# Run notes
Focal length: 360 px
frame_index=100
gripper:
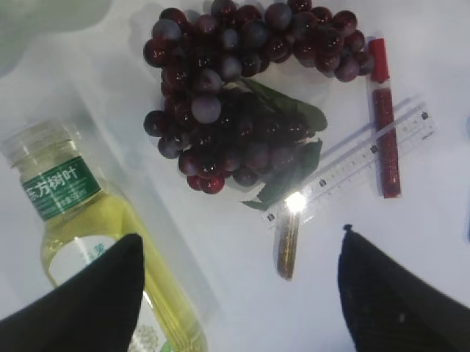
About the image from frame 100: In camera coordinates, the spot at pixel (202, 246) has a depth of twelve inches.
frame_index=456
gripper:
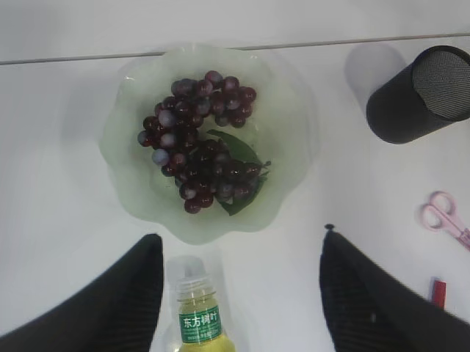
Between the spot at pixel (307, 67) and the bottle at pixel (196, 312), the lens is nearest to the bottle at pixel (196, 312).
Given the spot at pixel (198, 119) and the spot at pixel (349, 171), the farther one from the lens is the spot at pixel (349, 171).
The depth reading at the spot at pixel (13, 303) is fifteen inches.
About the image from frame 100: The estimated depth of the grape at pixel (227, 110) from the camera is nine inches.
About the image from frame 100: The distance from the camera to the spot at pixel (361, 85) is twelve inches.
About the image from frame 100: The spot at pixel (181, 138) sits ten inches from the camera.
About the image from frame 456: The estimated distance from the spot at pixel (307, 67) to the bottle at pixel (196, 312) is thirteen inches.
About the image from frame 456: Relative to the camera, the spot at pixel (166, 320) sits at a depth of sixteen inches.
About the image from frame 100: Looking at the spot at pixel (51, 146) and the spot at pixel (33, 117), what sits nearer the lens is the spot at pixel (51, 146).
